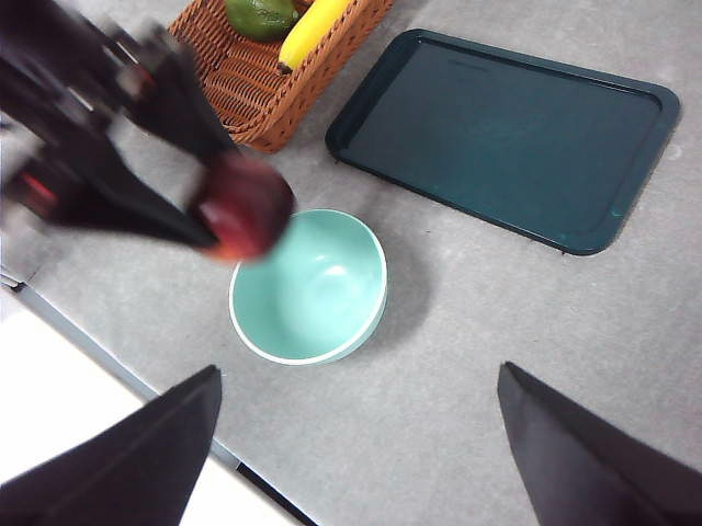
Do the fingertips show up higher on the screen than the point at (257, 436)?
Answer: yes
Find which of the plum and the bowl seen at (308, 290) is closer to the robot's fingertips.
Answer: plum
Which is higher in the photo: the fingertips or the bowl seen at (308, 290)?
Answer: the bowl seen at (308, 290)
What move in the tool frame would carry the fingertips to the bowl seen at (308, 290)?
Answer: 41 mm left; 93 mm down; 256 mm forward
